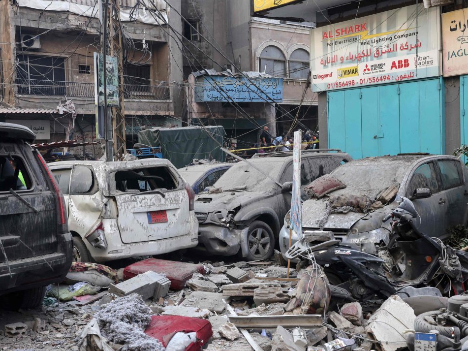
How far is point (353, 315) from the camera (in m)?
5.152
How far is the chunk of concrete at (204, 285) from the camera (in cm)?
664.8
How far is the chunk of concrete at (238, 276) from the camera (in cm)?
704.3
